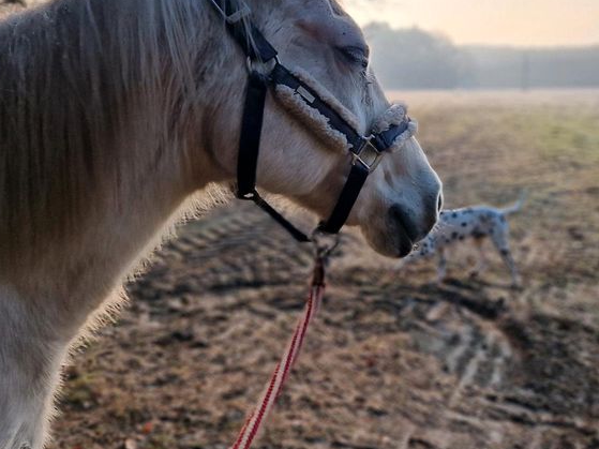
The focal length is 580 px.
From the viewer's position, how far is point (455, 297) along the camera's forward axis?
664 cm

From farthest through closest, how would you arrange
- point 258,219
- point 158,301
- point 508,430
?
point 258,219 → point 158,301 → point 508,430

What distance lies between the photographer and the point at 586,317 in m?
5.82

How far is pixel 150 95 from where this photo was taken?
1.58m

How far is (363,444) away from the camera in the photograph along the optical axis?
12.8ft

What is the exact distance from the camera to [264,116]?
162cm

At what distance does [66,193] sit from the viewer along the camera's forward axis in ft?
5.27

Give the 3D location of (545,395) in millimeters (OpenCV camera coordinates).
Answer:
(1939, 1347, 4435)

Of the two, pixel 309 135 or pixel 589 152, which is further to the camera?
pixel 589 152

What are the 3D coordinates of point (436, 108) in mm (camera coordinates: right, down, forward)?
(8770, -7382, 36170)

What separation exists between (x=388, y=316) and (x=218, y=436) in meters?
2.58

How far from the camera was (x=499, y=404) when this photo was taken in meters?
4.35

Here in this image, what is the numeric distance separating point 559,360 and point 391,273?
2.75 m

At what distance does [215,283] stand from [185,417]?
9.32 ft

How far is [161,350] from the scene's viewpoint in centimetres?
538

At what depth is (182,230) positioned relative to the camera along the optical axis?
978cm

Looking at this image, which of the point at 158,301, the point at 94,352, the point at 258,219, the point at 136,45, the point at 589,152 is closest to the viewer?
the point at 136,45

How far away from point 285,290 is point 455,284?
6.91 ft

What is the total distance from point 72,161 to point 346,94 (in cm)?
77

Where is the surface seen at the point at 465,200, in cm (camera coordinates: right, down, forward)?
(307, -44, 1047)

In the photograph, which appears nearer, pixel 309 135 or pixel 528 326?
pixel 309 135

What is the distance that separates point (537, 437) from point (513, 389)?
67cm

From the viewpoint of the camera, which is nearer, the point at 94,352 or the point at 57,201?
the point at 57,201
